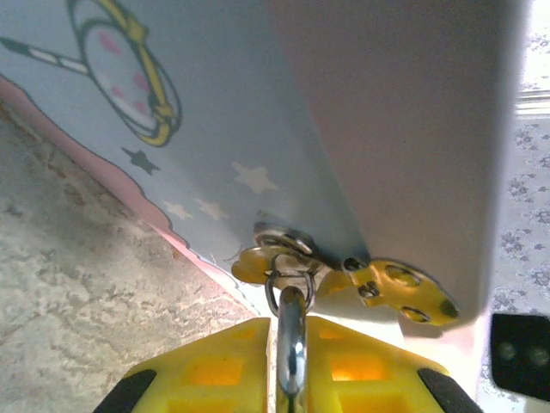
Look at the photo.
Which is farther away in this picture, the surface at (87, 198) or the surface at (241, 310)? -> the surface at (241, 310)
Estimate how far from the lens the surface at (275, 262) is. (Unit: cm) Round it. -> about 9 cm
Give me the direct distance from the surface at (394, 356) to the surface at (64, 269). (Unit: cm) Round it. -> about 7 cm
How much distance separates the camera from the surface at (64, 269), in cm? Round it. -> about 7 cm
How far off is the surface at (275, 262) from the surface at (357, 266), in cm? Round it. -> about 2 cm
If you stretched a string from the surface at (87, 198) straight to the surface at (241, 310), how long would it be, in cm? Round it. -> about 7 cm
